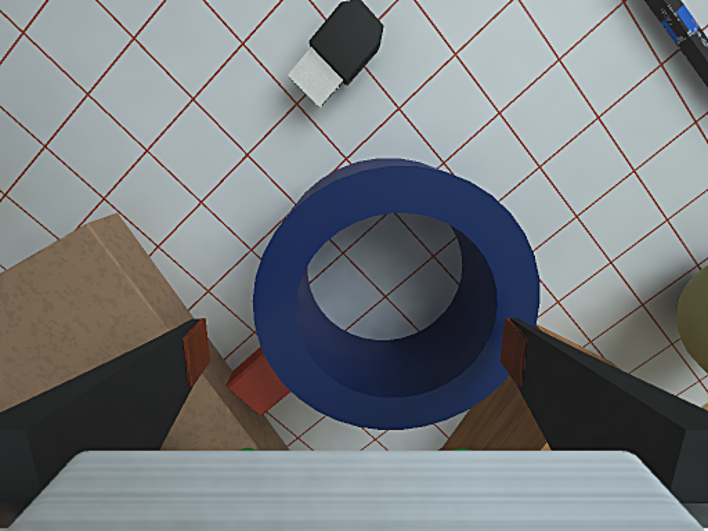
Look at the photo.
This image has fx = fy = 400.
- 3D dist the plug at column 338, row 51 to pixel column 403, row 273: 10.1 cm.
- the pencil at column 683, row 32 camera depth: 15.8 cm.
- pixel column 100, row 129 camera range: 17.3 cm.
